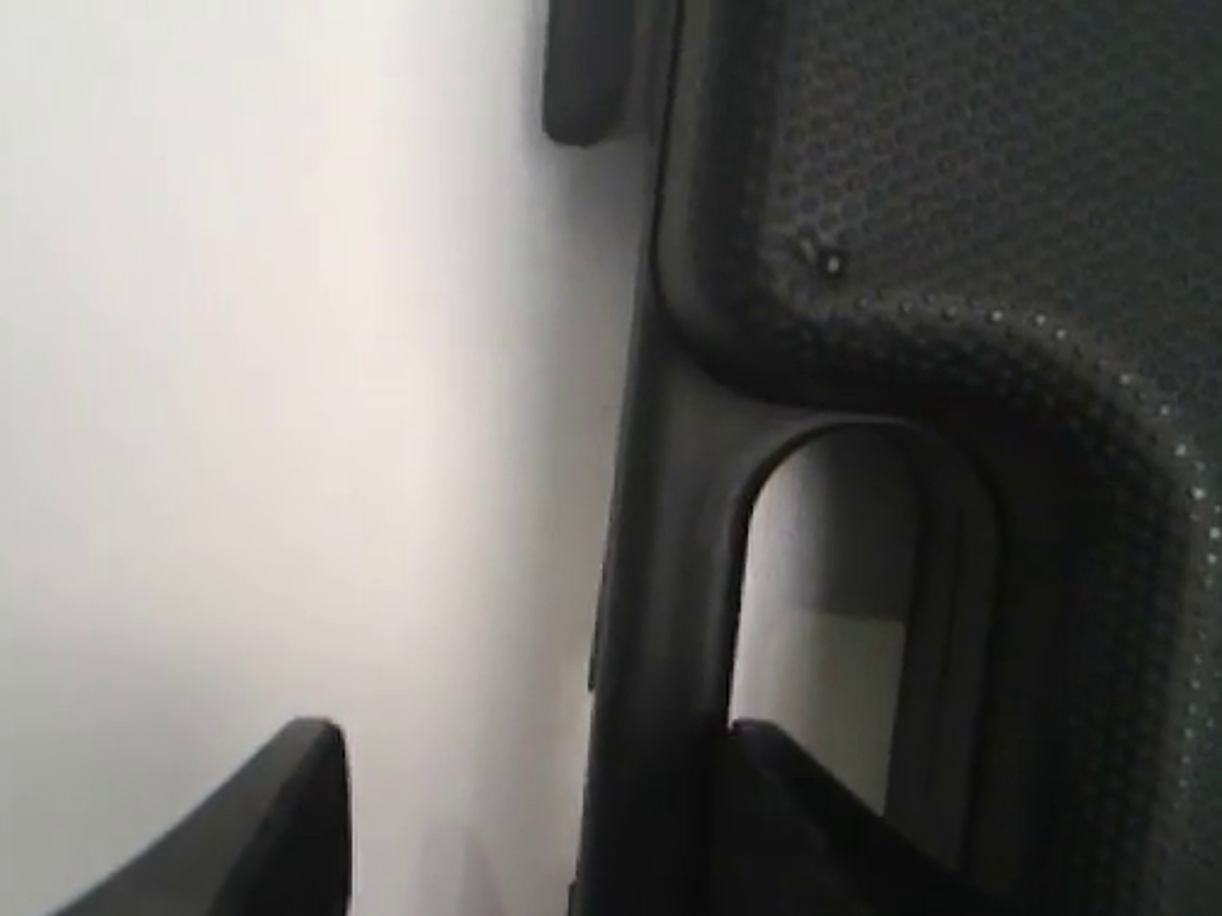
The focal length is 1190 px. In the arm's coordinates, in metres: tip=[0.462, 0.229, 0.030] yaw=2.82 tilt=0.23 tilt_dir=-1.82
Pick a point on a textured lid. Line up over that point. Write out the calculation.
Textured lid: pixel (1028, 270)
Going straight down, the gripper lands at: (526, 744)
Offset right in the image ~ 0.040 m
Offset up in the image ~ 0.058 m
Image right, in the arm's axes = (cos(yaw), sin(yaw)) = (cos(2.82), sin(2.82)) = (-0.949, 0.316)
Image up, in the arm's axes = (-sin(yaw), cos(yaw)) = (-0.316, -0.949)
Move = offset right * image right + offset up * image up = 0.040 * (-0.949, 0.316) + 0.058 * (-0.316, -0.949) = (-0.056, -0.042) m
Goal = tip + move = (0.462, 0.229) + (-0.056, -0.042) = (0.406, 0.187) m
Length of the move = sqrt((-0.056)**2 + (-0.042)**2) = 0.070 m
Lined up already (within 0.02 m)? 0.070 >= 0.02, so no
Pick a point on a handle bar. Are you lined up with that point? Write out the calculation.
Handle bar: pixel (662, 732)
Going straight down, the gripper lands at: (526, 744)
Offset right in the image ~ 0.013 m
Offset up in the image ~ 0.014 m
Image right, in the arm's axes = (cos(yaw), sin(yaw)) = (cos(2.82), sin(2.82)) = (-0.949, 0.316)
Image up, in the arm's axes = (-sin(yaw), cos(yaw)) = (-0.316, -0.949)
Move = offset right * image right + offset up * image up = 0.013 * (-0.949, 0.316) + 0.014 * (-0.316, -0.949) = (-0.017, -0.009) m
Goal = tip + move = (0.462, 0.229) + (-0.017, -0.009) = (0.445, 0.220) m
Length of the move = sqrt((-0.017)**2 + (-0.009)**2) = 0.019 m
Lined up (within 0.02 m)? 0.019 < 0.02, so yes
